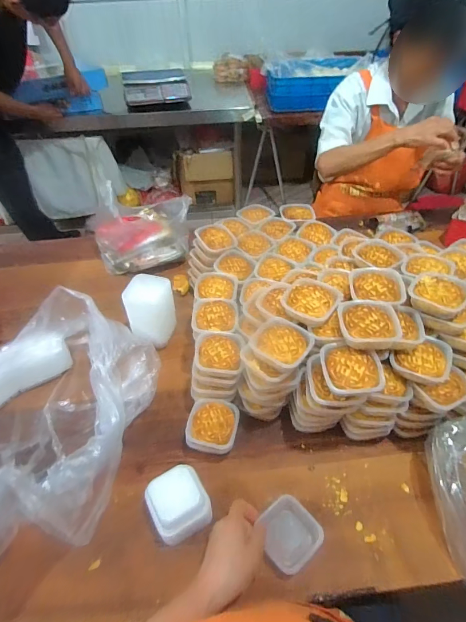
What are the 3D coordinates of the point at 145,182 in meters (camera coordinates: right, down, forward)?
(-0.561, -0.822, 2.333)

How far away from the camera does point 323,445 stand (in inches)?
24.50

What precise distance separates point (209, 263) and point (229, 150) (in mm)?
1517

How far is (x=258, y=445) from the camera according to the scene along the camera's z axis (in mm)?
629

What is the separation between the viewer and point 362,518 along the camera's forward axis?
1.774 ft

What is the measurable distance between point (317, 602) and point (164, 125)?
2255 millimetres

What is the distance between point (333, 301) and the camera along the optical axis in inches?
21.97

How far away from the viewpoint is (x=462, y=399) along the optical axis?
1.710 ft

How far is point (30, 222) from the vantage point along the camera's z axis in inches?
80.69

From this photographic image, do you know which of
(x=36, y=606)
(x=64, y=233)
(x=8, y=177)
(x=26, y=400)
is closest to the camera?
(x=36, y=606)

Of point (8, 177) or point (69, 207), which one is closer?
point (8, 177)

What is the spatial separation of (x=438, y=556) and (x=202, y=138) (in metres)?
2.256

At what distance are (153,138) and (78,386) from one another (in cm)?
189.4

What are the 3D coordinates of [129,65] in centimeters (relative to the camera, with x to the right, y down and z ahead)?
(-64.0, -151.2, 223.8)

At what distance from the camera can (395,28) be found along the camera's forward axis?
0.949 m

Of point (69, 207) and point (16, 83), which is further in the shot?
point (69, 207)

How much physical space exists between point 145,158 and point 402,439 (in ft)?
7.110

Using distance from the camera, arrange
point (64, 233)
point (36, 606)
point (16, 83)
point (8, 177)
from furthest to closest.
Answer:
point (64, 233), point (8, 177), point (16, 83), point (36, 606)

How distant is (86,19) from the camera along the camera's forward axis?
2.034 meters

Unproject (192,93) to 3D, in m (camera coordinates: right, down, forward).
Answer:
(-0.238, -1.283, 2.144)

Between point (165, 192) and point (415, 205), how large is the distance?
1518mm

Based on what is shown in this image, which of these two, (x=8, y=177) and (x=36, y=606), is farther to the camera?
(x=8, y=177)

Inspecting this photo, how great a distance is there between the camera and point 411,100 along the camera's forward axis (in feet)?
3.288
